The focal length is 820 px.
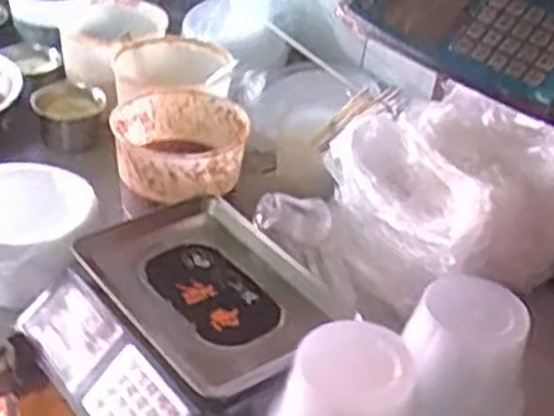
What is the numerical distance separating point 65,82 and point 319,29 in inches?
21.87

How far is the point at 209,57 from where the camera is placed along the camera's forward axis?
147.6 cm

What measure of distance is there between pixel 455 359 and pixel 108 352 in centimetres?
39.2

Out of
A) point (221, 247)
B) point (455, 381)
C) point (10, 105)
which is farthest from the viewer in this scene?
point (10, 105)

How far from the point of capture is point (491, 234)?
110.4 cm

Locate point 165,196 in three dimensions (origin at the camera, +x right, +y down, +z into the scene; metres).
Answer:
(-0.159, -0.016, 1.152)

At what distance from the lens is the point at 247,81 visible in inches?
59.43

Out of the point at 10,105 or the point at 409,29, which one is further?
the point at 10,105

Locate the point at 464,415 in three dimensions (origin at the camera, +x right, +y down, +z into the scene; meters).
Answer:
(0.206, 0.230, 0.931)

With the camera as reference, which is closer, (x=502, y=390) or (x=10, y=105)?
(x=502, y=390)

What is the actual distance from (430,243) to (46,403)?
56.5 centimetres

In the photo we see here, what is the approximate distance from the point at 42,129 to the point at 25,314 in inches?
18.43

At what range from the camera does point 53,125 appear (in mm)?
1389

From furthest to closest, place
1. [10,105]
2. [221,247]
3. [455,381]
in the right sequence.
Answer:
1. [10,105]
2. [221,247]
3. [455,381]

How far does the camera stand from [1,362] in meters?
1.01

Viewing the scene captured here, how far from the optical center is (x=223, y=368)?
929 mm

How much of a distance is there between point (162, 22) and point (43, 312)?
674mm

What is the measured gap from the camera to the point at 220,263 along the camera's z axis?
1.05 metres

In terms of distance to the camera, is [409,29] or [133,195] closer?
[409,29]

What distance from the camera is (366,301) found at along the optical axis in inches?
46.69

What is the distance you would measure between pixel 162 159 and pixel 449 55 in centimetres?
42.8

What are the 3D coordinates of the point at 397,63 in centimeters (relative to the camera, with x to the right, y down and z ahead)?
(21.5, -26.0, 153.2)

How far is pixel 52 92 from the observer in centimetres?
141.0
